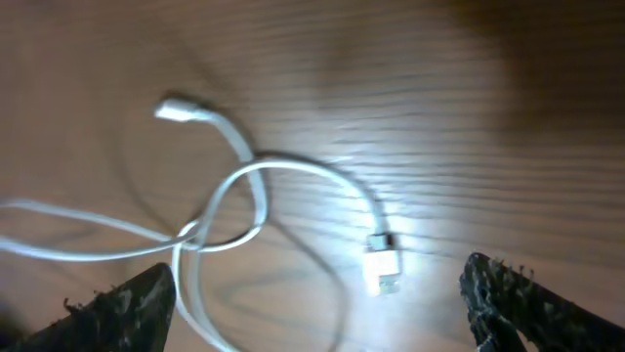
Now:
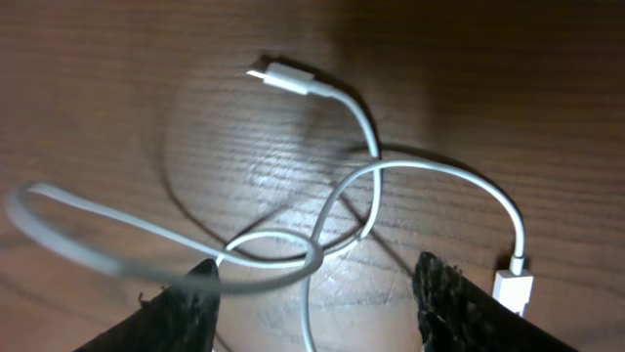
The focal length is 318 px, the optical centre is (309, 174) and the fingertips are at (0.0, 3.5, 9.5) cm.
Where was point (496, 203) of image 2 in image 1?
[351, 191]
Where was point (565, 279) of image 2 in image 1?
[428, 251]
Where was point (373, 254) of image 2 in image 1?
[276, 237]
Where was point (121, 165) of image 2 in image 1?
[95, 180]
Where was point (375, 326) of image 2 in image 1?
[298, 297]
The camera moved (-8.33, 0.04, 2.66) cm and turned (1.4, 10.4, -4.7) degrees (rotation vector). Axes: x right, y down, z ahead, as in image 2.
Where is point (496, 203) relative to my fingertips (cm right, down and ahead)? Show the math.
Same point in image 1: (351, 191)
Lens distortion: small
Without the rotation = (351, 191) rotated by (-1.4, -10.4, 4.7) degrees = (291, 200)
Parallax in x = 291 - 496 = -205 px
Pixels from centre = 291 - 309 = -18 px
Depth = (focal length * move right - pixels from centre * move ahead) / parallax = (318 * (-8.33) - (-18) * 2.66) / (-205) = (-2648.94 - (-47.88)) / (-205) = -2601.06 / (-205) = 12.7 cm
Right of the camera = (x - centre x) * depth / focal length = (496 - 309) * 12.7 / 318 = 7.5 cm
Down from the camera = (y - centre y) * depth / focal length = (203 - 174) * 12.7 / 318 = 1.2 cm
Offset = (right, down, depth) - fingertips = (7.5, 1.2, 12.7) - (0.0, 3.5, 9.5) = (7.5, -2.3, 3.2) cm
Between the fingers? no
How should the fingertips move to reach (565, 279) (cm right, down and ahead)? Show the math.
Same point in image 1: (428, 251)
Lens distortion: small
Without the rotation = (428, 251) rotated by (-1.4, -10.4, 4.7) degrees = (360, 262)
Parallax in x = 360 - 565 = -205 px
Pixels from centre = 360 - 309 = 51 px
Depth = (focal length * move right - pixels from centre * move ahead) / parallax = (318 * (-8.33) - 51 * 2.66) / (-205) = (-2648.94 - 135.66) / (-205) = -2784.6 / (-205) = 13.6 cm
Right of the camera: about 11.1 cm
Down from the camera: about 4.5 cm
Offset = (right, down, depth) - fingertips = (11.1, 4.5, 13.6) - (0.0, 3.5, 9.5) = (11.1, 1.0, 4.1) cm
Between the fingers? no
